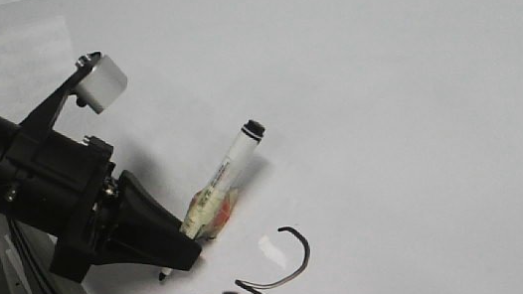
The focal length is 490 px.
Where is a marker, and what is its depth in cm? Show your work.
Location: (206, 205)
Endpoints: (188, 235), (256, 122)
Size in the image = √((256 − 188)² + (235 − 122)²) = 132 px
Actual size ≈ 9.1 cm
Distance from the camera = focal length × actual size / size in the image = 490 × 9.1 / 132 = 33.8 cm
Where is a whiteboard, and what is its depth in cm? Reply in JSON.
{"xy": [385, 80], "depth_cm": 31.5}
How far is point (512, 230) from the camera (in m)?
0.247
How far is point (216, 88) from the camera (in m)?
0.408
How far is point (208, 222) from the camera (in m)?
0.344
